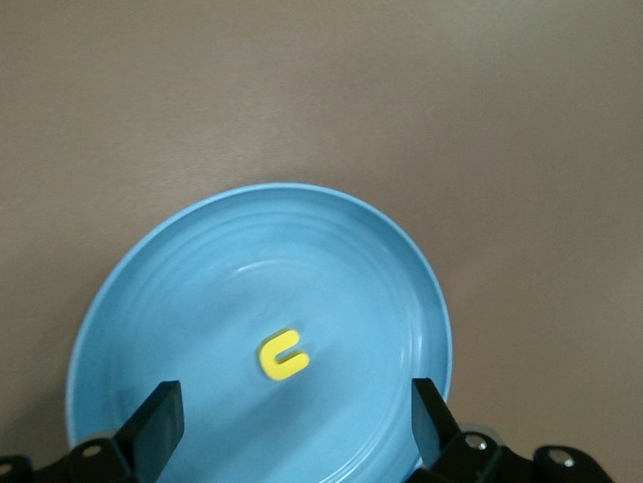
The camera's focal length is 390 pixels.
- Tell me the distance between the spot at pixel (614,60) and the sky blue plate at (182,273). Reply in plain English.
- distance from the spot at pixel (614,60) to the sky blue plate at (182,273) is roughly 0.37 m
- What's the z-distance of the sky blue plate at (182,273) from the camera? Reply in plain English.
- The camera sees the sky blue plate at (182,273) at a depth of 0.19 m.
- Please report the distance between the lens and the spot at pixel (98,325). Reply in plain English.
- The distance from the camera to the spot at pixel (98,325) is 0.17 m.
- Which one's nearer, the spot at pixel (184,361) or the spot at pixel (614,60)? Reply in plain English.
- When the spot at pixel (184,361) and the spot at pixel (614,60) are compared by distance to the camera, the closer is the spot at pixel (184,361).
